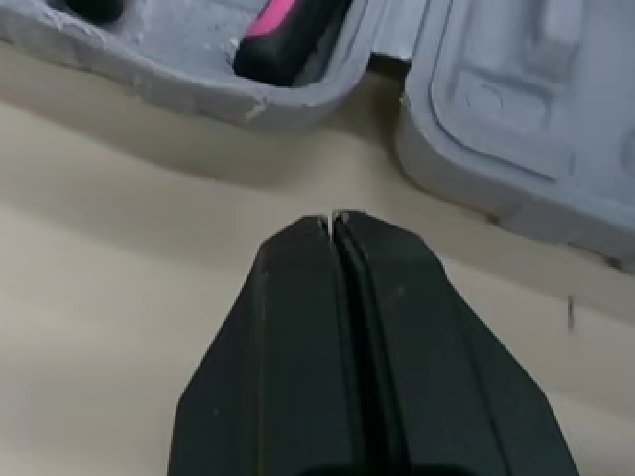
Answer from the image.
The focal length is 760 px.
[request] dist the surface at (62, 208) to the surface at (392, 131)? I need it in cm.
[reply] 6.8
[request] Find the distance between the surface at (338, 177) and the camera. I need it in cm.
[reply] 15.2
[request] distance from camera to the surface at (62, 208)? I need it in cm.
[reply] 14.1
